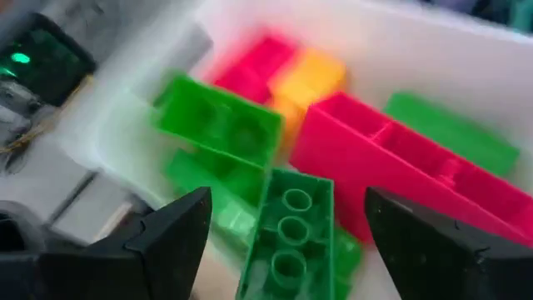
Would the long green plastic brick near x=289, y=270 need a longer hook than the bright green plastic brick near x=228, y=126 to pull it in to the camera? No.
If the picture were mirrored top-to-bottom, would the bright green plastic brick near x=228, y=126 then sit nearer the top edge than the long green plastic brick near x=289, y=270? No.
